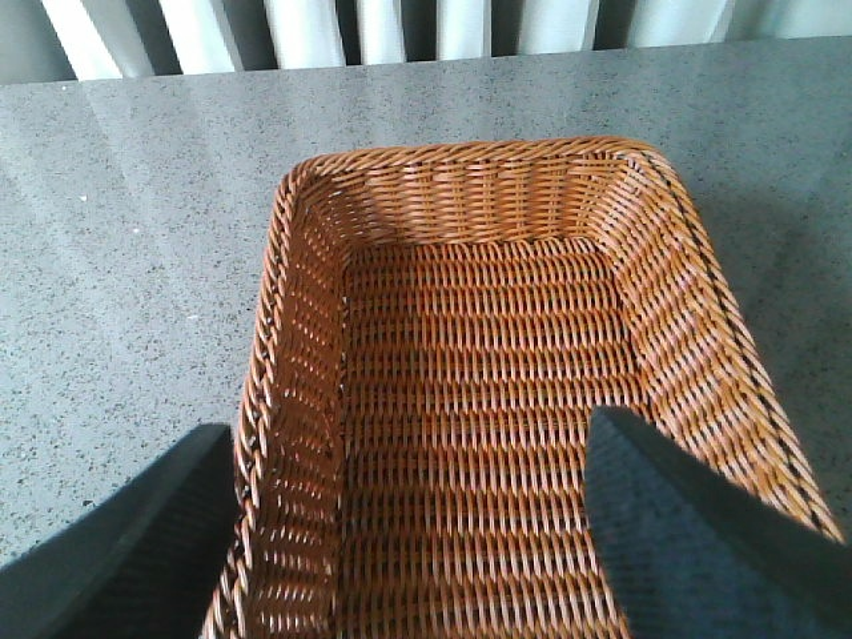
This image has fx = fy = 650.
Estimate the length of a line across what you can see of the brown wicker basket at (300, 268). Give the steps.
Physical size ≈ 24.6 cm
Edge pixels: (244, 388), (772, 388)
Apparent size = 772 - 244 = 528 px
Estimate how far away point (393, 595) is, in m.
0.306
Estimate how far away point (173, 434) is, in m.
0.370
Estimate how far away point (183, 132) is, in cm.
55.2
